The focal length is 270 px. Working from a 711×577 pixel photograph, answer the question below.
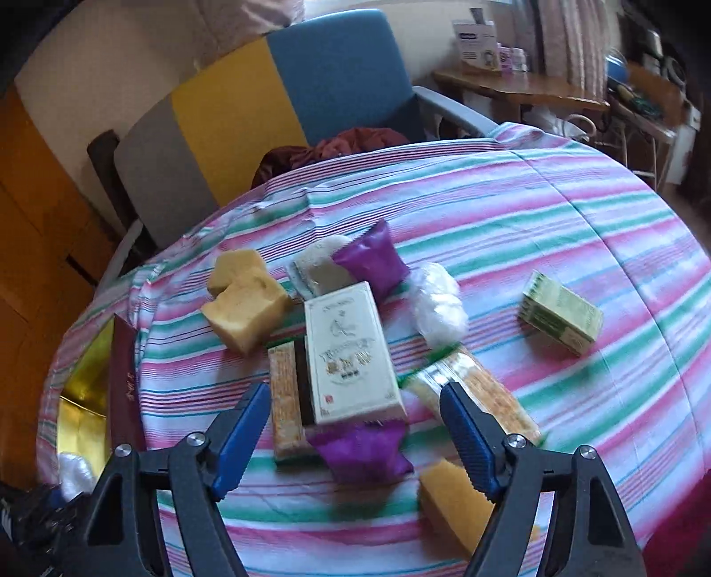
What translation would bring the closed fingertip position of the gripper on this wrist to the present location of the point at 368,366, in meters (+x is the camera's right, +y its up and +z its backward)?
(0.007, 0.003, -0.033)

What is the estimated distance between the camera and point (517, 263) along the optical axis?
22.7 cm

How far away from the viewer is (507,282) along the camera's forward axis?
0.220 m

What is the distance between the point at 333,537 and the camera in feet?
0.470

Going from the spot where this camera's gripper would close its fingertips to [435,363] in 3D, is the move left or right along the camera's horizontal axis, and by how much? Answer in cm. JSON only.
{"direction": "right", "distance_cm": 5.4}

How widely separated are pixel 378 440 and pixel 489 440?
0.257ft

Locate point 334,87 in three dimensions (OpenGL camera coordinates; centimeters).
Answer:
(-5.9, 66.3, -61.2)

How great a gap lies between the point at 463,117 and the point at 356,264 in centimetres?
52.0

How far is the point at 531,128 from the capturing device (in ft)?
1.180

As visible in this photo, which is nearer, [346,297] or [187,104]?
[346,297]

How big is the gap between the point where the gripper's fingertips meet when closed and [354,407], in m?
0.027

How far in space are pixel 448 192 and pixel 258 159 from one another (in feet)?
2.295

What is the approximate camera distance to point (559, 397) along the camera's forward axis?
154 mm

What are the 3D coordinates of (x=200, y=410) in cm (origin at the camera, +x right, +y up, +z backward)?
(-15.5, -10.1, -23.2)

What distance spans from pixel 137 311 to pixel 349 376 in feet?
1.339

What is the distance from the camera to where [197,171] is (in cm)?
73.8

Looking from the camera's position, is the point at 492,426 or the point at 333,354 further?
the point at 333,354

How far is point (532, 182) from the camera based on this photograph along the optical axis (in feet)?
0.926

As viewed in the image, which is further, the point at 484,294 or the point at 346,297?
the point at 484,294

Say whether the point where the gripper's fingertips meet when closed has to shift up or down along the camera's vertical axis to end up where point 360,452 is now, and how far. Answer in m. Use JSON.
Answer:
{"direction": "down", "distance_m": 0.042}

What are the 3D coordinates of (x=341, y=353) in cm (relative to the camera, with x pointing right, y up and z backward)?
(-0.8, -2.8, -17.2)

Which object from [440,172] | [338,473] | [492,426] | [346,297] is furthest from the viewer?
[440,172]

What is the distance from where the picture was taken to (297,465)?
0.183 metres

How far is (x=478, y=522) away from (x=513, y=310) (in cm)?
17.1

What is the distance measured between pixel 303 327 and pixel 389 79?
0.808 meters

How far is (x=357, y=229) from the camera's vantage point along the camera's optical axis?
30.9 cm

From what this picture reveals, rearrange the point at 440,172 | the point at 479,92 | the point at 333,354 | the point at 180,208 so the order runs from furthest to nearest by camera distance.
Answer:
the point at 180,208
the point at 479,92
the point at 440,172
the point at 333,354
